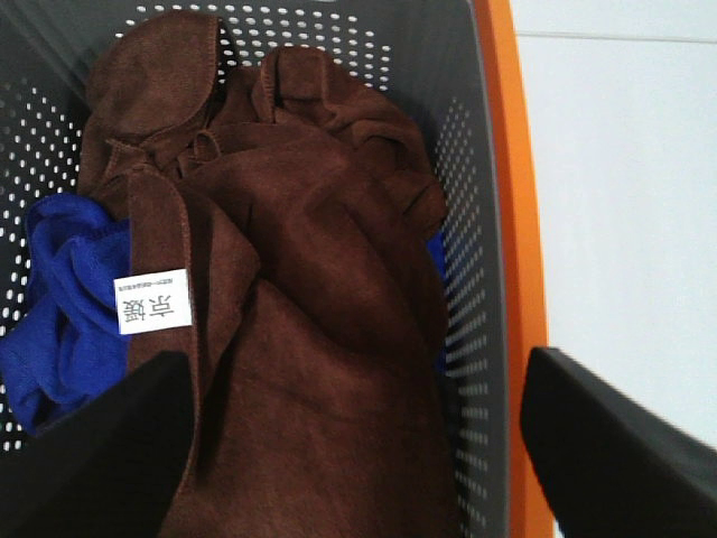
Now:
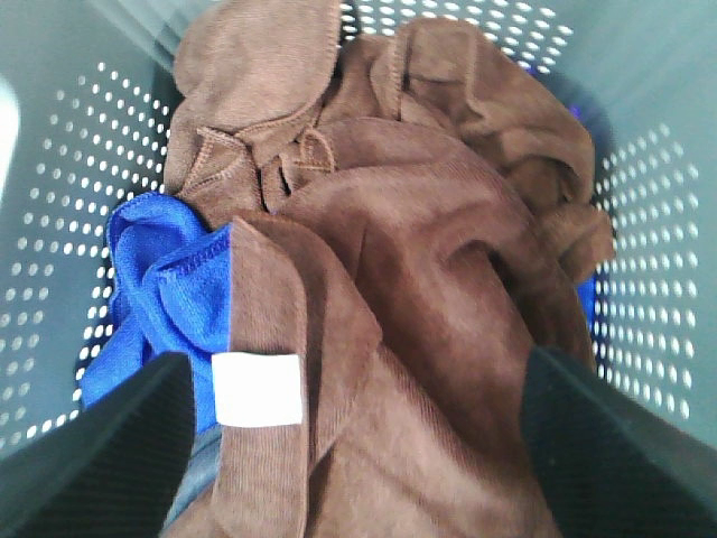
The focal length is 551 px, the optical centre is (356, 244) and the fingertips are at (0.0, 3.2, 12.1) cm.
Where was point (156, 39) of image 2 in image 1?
[71, 70]
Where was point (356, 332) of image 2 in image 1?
[237, 256]
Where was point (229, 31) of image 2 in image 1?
[129, 53]
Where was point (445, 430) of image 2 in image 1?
[318, 335]
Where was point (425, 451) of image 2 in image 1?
[303, 354]
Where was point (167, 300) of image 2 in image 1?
[78, 264]
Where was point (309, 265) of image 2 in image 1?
[197, 212]
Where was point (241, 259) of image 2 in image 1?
[137, 202]
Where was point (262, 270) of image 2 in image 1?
[154, 206]
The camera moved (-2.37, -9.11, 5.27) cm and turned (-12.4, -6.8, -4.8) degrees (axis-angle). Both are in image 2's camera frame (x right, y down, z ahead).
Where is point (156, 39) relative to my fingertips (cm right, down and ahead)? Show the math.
Same point in image 1: (71, 70)
Lens distortion: small
With the camera's turn undone = (71, 70) rotated by (12.4, 6.8, 4.8) degrees = (147, -82)
Parallax in y = -82 − 39 = -121 px
Pixels from centre = -82 − 244 = -326 px
Depth = (focal length × move down − pixels from centre × move ahead) ÷ parallax = (551 × (-9.11) − (-326) × 5.27) ÷ (-121) = (-5019.61 − (-1718.02)) ÷ (-121) = -3301.59 ÷ (-121) = 27.3 cm
Right of the camera ≈ -9.8 cm
Down from the camera ≈ -10.0 cm
Offset = (right, down, depth) − fingertips = (-9.8, -10.0, 27.3) − (0.0, 3.2, 12.1) = (-9.8, -13.2, 15.2) cm
Between the fingers? no
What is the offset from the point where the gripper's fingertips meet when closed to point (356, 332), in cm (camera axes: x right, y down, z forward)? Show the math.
Same point in image 1: (237, 256)
Lens distortion: small
With the camera's turn undone = (237, 256) rotated by (12.4, 6.8, 4.8) degrees = (307, 129)
Parallax in y = 129 − 332 = -203 px
Pixels from centre = 129 − 244 = -115 px
Depth = (focal length × move down − pixels from centre × move ahead) ÷ parallax = (551 × (-9.11) − (-115) × 5.27) ÷ (-203) = (-5019.61 − (-606.05)) ÷ (-203) = -4413.56 ÷ (-203) = 21.7 cm
Right of the camera = (x − centre x) × depth ÷ focal length = (356 − 356) × 21.7 ÷ 551 = 0.0 cm
Down from the camera = (y − centre y) × depth ÷ focal length = (332 − 244) × 21.7 ÷ 551 = 3.5 cm
Offset = (right, down, depth) − fingertips = (0.0, 3.5, 21.7) − (0.0, 3.2, 12.1) = (0.0, 0.3, 9.6) cm
Between the fingers? no
